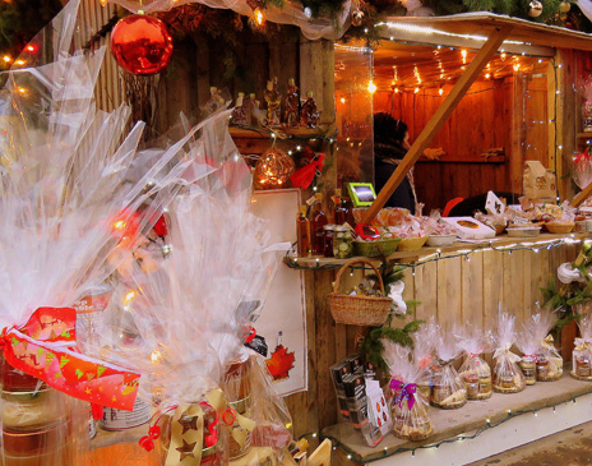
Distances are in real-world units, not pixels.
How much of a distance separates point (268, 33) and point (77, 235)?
210cm

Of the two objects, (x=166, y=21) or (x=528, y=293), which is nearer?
(x=166, y=21)

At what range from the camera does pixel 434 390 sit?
138 inches

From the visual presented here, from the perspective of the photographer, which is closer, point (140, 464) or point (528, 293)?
point (140, 464)

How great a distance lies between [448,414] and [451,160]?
459 centimetres

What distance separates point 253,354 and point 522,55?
3927mm

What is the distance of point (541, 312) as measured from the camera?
163 inches

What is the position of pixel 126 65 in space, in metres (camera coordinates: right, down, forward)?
(-0.72, -0.72, 2.47)

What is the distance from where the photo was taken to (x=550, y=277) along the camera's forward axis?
423 cm

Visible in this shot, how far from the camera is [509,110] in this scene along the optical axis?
20.4 feet

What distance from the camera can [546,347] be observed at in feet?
13.2

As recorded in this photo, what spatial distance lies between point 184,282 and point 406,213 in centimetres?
243

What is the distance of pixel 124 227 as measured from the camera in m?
1.66

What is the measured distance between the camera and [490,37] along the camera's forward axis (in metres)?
2.98

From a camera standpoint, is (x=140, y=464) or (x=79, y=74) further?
(x=140, y=464)

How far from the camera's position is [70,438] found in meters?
1.50

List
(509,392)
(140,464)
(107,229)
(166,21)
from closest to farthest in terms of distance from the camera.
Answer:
(107,229), (140,464), (166,21), (509,392)

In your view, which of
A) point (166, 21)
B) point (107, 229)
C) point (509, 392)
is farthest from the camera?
point (509, 392)

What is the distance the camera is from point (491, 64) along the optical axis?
5393 millimetres

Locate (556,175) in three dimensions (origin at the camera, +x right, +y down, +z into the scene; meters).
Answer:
(2.26, -0.49, 4.73)

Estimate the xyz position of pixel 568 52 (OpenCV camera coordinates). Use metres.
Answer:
(2.30, -1.51, 4.53)

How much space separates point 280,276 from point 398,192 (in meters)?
1.69

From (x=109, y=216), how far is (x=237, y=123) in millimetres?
1659
